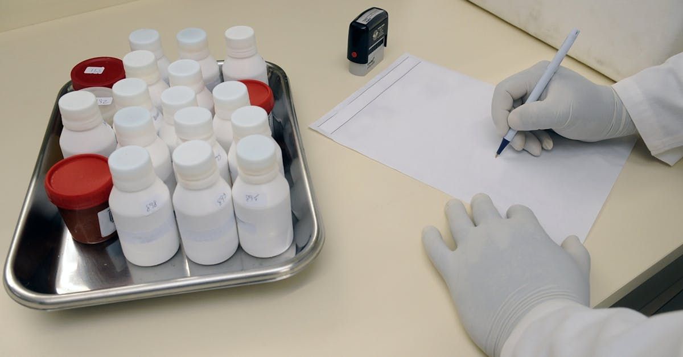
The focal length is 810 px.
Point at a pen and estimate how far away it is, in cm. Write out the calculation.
Location: (542, 82)
Opposite edges: (496, 156), (576, 29)
Size in the image = sqrt((576 - 496)^2 + (156 - 29)^2) = 150 px
True size ≈ 13.3 cm
Depth = focal length * true size / size in the image = 810 * 13.3 / 150 = 71.8 cm
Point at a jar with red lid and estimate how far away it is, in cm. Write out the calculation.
Location: (82, 196)
Opposite edges: (71, 156), (96, 242)
Size in the image = sqrt((96 - 71)^2 + (242 - 156)^2) = 90 px
True size ≈ 6.6 cm
Depth = focal length * true size / size in the image = 810 * 6.6 / 90 = 59.4 cm
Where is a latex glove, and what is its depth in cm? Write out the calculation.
Location: (504, 267)
Opposite edges: (422, 241), (587, 292)
Size in the image = sqrt((587 - 422)^2 + (292 - 241)^2) = 173 px
True size ≈ 12.7 cm
Depth = focal length * true size / size in the image = 810 * 12.7 / 173 = 59.5 cm
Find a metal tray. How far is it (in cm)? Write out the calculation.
Location: (105, 263)
Opposite edges: (4, 274), (313, 197)
Size in the image = sqrt((313 - 4)^2 + (274 - 197)^2) = 318 px
True size ≈ 24.1 cm
Depth = focal length * true size / size in the image = 810 * 24.1 / 318 = 61.4 cm
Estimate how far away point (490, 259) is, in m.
0.599
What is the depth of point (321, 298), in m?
0.601
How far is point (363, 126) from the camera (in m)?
0.754
